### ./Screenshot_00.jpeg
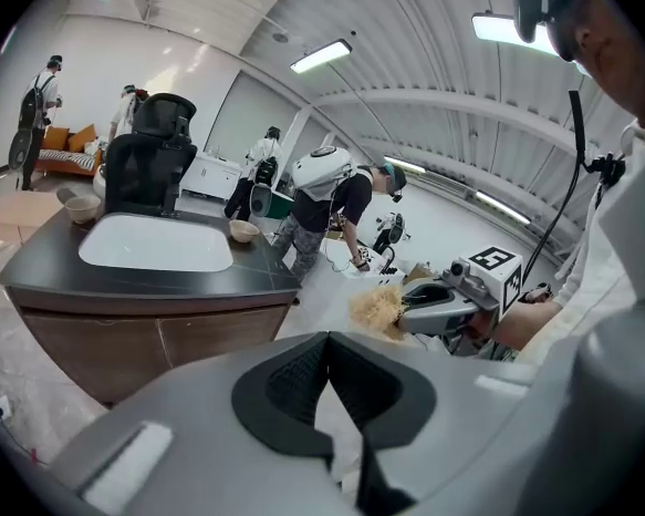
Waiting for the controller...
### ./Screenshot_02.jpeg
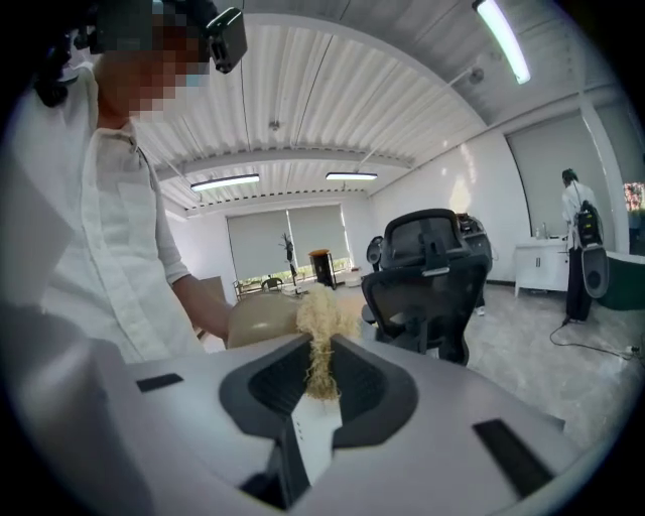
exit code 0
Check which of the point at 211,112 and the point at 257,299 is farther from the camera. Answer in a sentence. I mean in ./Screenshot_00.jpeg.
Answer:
The point at 211,112 is more distant.
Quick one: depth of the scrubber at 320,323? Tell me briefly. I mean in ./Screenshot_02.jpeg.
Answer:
Around 0.115 m.
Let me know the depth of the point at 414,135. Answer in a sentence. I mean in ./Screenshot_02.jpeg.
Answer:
The point at 414,135 sits about 2.044 m away.
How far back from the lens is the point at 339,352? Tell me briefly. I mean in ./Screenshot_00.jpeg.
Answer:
About 0.092 m.
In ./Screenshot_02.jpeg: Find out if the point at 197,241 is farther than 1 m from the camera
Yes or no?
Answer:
Yes.
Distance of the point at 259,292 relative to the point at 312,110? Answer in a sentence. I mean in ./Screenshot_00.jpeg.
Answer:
I get 4.377 m.
